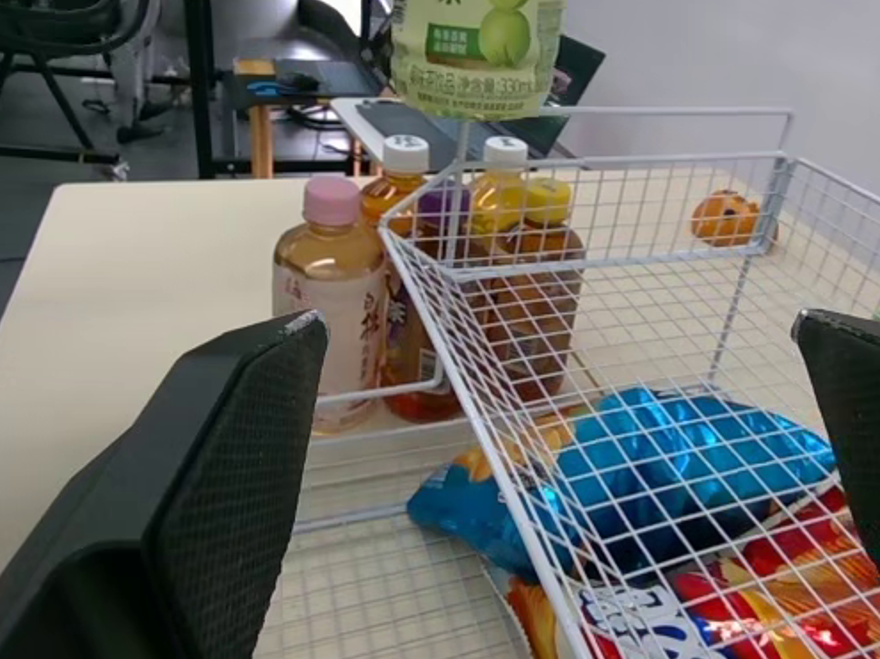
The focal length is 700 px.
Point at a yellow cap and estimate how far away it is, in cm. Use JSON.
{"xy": [548, 194], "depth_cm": 41.5}
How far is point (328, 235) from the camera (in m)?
0.383
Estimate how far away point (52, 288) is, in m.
0.538
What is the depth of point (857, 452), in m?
0.087
